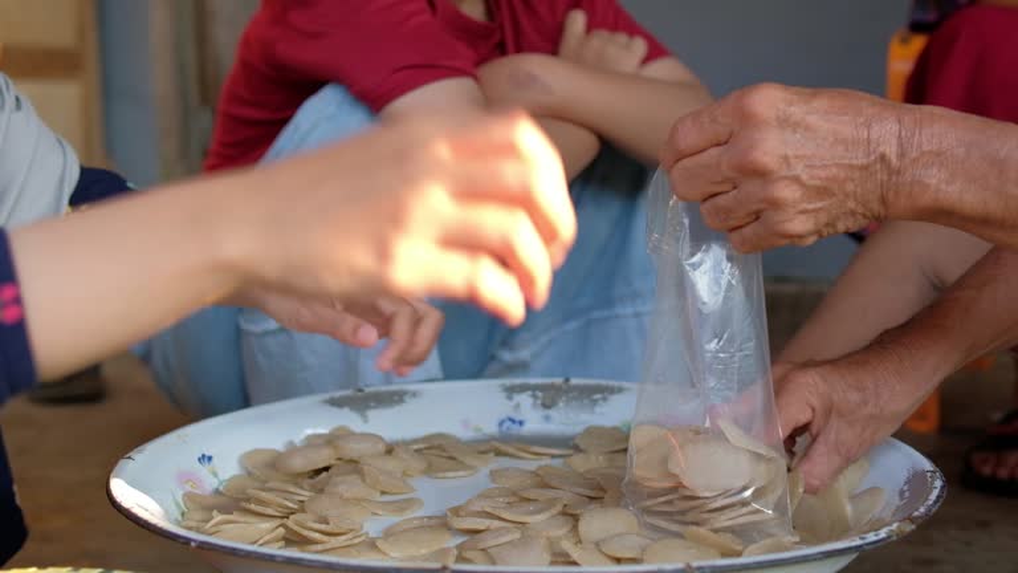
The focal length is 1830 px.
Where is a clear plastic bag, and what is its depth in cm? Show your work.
Position in the image: (707, 390)
Edge pixels: (664, 175), (717, 541)
Size in pixels = √((717 − 664)² + (541 − 175)²) = 370 px
True size ≈ 25.0 cm
Depth = focal length × true size ÷ size in pixels = 1830 × 25.0 ÷ 370 = 123.6 cm
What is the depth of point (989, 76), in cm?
181.3
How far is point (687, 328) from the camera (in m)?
1.249
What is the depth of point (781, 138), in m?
1.171
